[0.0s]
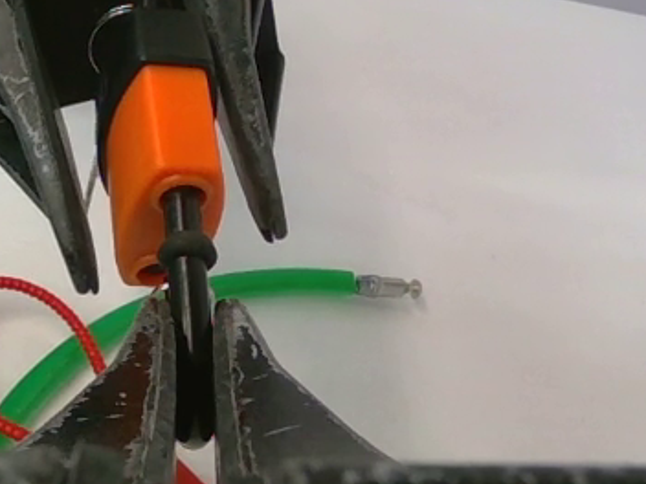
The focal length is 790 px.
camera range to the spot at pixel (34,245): 361 mm
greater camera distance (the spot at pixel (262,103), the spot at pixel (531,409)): the spot at pixel (531,409)
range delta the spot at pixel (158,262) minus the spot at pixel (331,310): -248 mm
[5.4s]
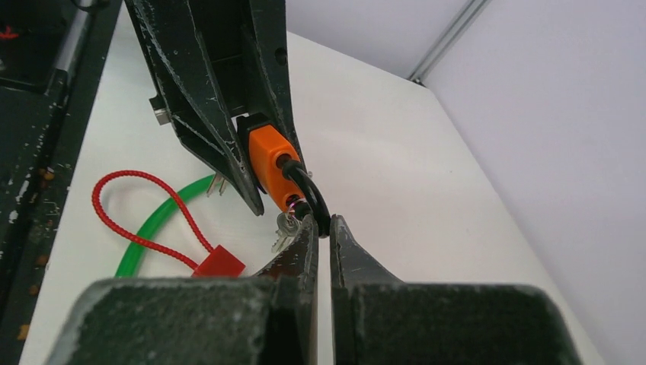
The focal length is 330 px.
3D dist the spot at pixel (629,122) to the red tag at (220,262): 646 mm
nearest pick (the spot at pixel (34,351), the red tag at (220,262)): the spot at pixel (34,351)
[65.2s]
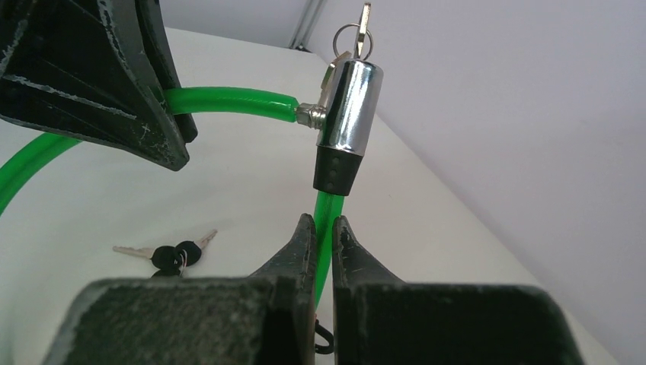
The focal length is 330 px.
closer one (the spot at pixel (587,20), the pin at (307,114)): the pin at (307,114)
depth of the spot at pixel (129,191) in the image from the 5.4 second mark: 293 mm
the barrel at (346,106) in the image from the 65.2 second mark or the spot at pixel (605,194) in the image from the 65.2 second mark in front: the barrel at (346,106) in the image from the 65.2 second mark
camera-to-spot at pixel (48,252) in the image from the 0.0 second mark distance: 360 mm
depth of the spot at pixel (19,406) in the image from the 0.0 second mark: 291 mm
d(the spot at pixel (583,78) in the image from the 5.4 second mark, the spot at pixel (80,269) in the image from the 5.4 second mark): 770 mm
